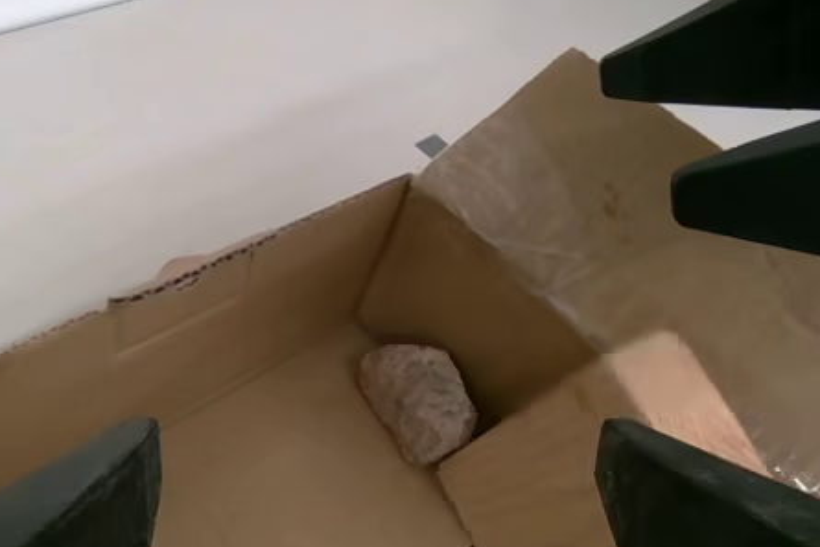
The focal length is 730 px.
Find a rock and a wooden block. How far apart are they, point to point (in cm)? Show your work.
Rock: at (411, 384), depth ≈ 32.8 cm
Wooden block: at (522, 490), depth ≈ 28.0 cm
Difference across the image ≈ 5.2 cm
Depth difference = 32.8 − 28.0 = 4.8 cm
Straight-line distance = √(difference across the image² + depth difference²) = √(5.2² + 4.8²) = 7.1 cm
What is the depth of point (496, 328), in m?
0.301
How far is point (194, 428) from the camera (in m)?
0.326
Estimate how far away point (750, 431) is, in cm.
24.2
